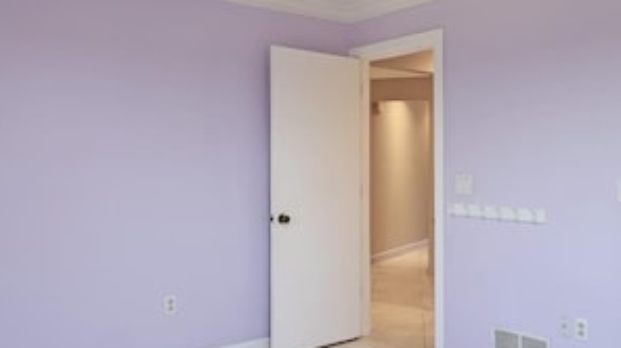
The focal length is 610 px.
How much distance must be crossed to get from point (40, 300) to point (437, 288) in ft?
7.61

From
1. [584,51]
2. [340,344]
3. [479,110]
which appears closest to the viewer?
[584,51]

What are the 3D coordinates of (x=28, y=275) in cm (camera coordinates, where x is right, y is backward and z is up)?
(-149, -336, -54)

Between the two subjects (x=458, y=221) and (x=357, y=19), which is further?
(x=357, y=19)

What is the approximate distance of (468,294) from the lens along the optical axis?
3.69 metres

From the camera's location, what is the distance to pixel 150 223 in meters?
3.75

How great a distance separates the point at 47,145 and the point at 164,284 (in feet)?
3.48

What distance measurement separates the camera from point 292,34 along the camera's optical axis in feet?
14.2

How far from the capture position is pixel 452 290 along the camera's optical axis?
12.4 feet

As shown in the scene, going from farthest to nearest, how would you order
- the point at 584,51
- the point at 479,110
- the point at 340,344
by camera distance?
the point at 340,344
the point at 479,110
the point at 584,51

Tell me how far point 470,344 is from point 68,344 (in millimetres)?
2335

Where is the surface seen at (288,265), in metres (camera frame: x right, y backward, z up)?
(-0.13, -4.13, -0.62)

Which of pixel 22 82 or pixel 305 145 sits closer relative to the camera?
pixel 22 82

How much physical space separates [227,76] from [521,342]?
2.45 meters

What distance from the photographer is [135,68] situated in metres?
3.68

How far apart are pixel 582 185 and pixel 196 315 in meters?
2.44

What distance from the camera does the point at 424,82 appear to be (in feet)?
24.6

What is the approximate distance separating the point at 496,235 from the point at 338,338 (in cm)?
146

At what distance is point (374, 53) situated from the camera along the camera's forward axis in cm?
440

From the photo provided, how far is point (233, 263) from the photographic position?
4.08 metres

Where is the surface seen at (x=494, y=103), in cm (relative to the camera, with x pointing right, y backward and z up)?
(109, -351, 41)

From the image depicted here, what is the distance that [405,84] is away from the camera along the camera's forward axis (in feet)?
24.6
